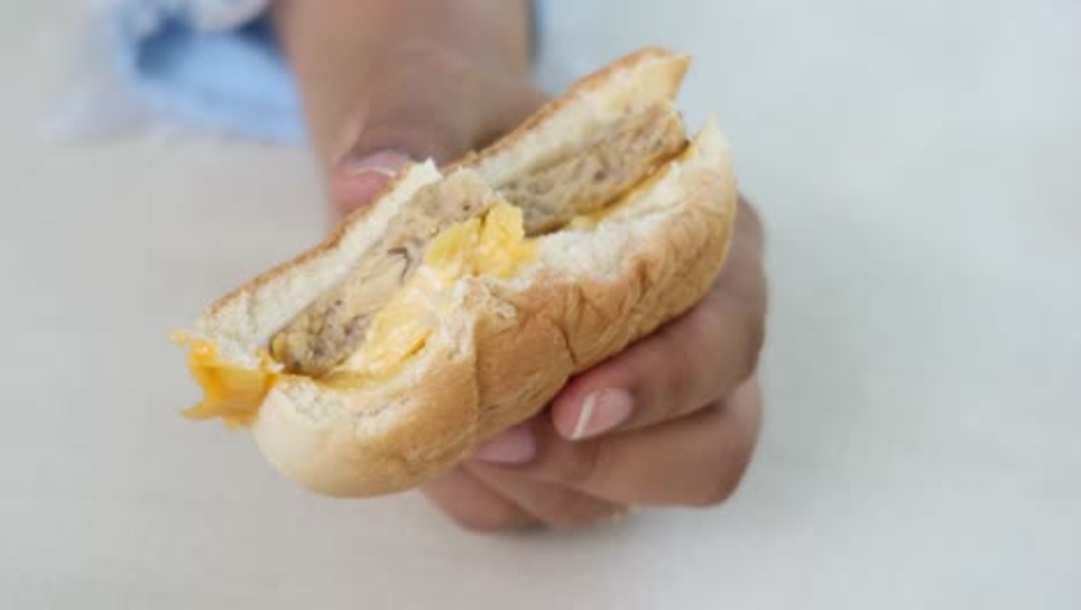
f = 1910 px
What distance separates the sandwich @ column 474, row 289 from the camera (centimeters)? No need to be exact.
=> 30 cm
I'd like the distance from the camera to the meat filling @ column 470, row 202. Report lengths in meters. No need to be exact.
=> 0.33 m
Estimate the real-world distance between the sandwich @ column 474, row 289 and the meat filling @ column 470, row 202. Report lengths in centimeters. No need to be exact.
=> 3 cm
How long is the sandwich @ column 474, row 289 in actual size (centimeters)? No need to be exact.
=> 10 cm
